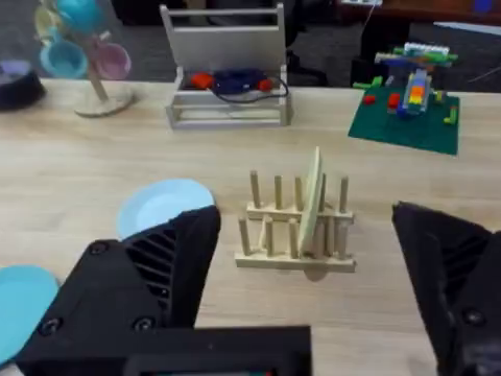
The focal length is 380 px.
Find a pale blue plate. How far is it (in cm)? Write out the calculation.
Pixel: (164, 204)
Edge pixels: (117, 219), (203, 186)
Span in pixels = √((203 - 117)² + (219 - 186)²) = 92 px
True span ≈ 10.9 cm
Depth = focal length · true span / span in pixels = 380 · 10.9 / 92 = 45.0 cm
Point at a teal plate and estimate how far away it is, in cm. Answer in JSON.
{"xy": [7, 298], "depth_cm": 38.7}
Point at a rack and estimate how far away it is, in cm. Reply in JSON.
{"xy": [294, 225], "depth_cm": 45.2}
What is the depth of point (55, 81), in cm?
72.1
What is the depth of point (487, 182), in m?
0.510
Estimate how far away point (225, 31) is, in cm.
59.0
